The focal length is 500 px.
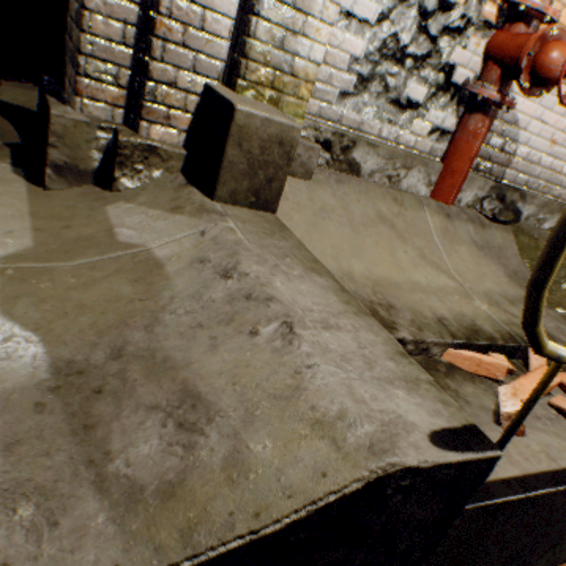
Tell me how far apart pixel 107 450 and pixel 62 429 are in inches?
5.7

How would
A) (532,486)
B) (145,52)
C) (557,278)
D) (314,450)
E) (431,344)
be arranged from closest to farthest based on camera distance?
(314,450)
(532,486)
(431,344)
(145,52)
(557,278)

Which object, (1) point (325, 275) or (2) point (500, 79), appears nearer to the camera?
(1) point (325, 275)

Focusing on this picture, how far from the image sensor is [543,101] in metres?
3.83

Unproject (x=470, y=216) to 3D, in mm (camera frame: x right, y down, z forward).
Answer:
(1397, -469, 3771)

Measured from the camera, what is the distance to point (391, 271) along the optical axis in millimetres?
2877

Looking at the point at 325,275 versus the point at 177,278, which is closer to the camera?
the point at 177,278

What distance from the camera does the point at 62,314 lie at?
183cm

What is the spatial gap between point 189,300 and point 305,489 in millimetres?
925

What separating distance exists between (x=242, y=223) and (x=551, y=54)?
2.09 meters

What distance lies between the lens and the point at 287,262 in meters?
2.16

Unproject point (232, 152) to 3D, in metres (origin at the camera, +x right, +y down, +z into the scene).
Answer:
(-0.22, -0.58, 2.49)

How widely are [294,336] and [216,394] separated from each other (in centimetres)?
31

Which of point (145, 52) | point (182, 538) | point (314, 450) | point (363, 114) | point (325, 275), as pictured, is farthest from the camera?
point (363, 114)

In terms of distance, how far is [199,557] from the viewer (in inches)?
40.7

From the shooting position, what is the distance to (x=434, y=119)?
355cm

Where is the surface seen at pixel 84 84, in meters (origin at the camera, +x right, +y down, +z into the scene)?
(-0.96, -0.95, 2.75)

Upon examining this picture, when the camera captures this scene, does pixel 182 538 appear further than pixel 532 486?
No

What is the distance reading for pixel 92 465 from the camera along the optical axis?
1.25 m

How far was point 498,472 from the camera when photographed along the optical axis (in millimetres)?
1726

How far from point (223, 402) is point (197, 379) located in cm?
14

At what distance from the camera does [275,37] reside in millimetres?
2742

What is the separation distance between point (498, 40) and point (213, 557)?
3.45 meters
